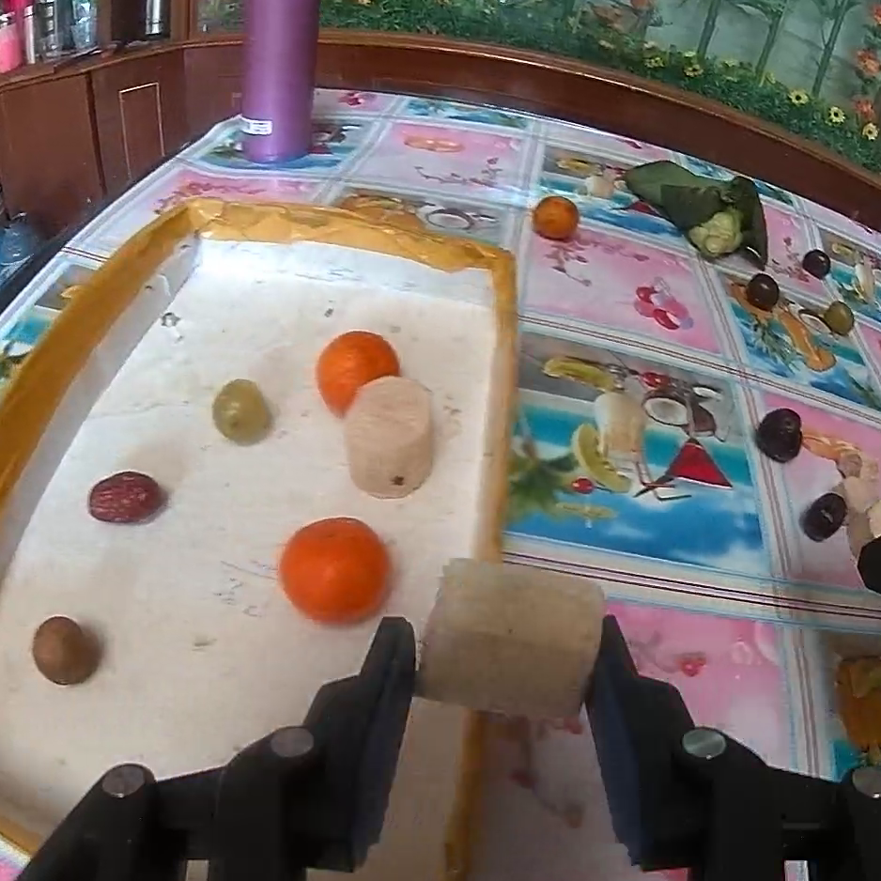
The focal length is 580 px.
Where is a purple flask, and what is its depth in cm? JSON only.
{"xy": [281, 39], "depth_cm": 32.2}
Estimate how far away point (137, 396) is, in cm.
22.1
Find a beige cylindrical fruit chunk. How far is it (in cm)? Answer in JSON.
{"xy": [509, 645], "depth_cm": 10.7}
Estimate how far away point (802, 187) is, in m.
1.09
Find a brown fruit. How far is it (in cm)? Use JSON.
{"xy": [65, 650], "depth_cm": 13.6}
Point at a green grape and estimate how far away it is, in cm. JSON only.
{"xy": [241, 410], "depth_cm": 20.8}
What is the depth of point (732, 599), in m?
0.22
